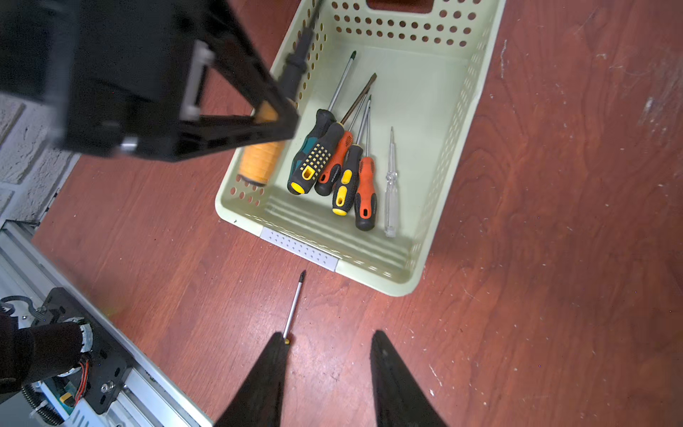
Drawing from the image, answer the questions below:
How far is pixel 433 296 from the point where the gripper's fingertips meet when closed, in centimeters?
19.6

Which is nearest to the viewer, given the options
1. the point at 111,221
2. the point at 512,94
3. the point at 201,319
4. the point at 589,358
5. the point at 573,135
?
the point at 589,358

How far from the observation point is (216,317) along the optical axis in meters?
0.31

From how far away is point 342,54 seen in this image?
0.35 meters

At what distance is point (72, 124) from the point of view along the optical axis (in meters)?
0.07

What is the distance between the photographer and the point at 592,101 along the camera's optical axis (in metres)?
0.26

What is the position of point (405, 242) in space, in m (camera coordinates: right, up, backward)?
(0.083, -0.034, -0.275)

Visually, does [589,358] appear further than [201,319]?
No

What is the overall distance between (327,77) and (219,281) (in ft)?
1.00

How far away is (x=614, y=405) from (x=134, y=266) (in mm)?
567

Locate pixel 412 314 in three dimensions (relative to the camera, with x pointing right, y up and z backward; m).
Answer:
(0.084, -0.104, -0.257)

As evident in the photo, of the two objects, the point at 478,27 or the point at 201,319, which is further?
the point at 201,319

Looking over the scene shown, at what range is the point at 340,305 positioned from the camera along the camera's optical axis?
0.907ft

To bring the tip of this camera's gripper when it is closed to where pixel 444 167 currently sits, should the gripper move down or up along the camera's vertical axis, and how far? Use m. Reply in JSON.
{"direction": "up", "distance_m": 0.090}

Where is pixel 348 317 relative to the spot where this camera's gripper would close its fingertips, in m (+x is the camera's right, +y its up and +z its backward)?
(0.017, -0.062, -0.176)

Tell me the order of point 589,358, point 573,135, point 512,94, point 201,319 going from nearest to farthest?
point 589,358 < point 573,135 < point 512,94 < point 201,319

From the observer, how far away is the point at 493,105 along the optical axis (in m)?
0.28

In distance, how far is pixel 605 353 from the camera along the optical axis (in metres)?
0.21

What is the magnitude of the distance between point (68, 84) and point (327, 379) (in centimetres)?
29.2

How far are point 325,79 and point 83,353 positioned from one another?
492 mm

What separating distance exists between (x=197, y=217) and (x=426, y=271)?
31.8 centimetres

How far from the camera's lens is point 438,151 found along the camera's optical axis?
287mm

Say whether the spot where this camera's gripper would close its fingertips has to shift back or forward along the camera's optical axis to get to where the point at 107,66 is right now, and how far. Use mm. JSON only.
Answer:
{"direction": "back", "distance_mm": 20}

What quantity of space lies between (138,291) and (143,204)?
12.6 cm

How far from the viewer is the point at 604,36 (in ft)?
0.90

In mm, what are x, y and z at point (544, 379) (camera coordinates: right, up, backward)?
(195, -145, -221)

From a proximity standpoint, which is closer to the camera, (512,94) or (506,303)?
(506,303)
